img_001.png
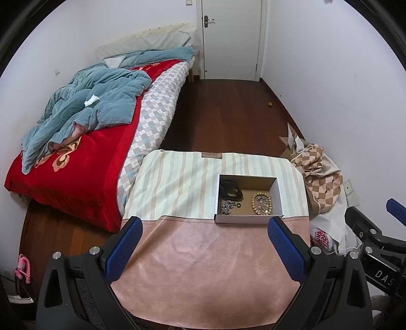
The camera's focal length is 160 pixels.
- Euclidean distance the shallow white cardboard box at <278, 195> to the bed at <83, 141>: 83 centimetres
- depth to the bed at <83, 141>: 58 centimetres
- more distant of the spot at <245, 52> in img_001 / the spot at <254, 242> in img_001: the spot at <245, 52> in img_001
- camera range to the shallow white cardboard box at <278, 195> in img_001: 40 centimetres
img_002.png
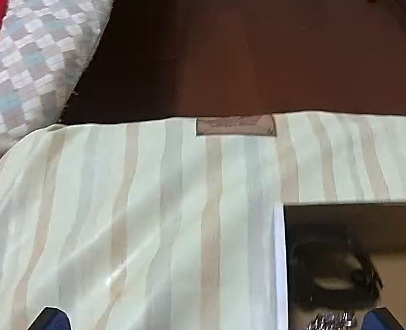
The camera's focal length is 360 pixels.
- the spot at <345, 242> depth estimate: 20 centimetres
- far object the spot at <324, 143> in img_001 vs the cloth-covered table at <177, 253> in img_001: the spot at <324, 143> in img_001
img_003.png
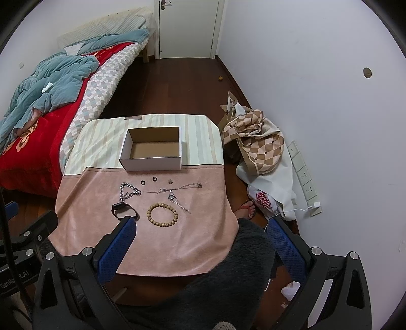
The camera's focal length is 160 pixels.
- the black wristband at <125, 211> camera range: 40 centimetres
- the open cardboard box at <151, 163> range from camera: 44 centimetres
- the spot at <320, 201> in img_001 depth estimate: 67 centimetres
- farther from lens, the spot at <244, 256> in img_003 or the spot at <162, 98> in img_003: the spot at <162, 98> in img_003
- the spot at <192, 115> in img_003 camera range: 61 centimetres
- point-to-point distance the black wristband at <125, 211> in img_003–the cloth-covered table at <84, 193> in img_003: 17 centimetres
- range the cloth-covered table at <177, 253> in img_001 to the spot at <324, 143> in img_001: 118 centimetres
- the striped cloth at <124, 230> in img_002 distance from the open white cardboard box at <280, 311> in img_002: 15 centimetres
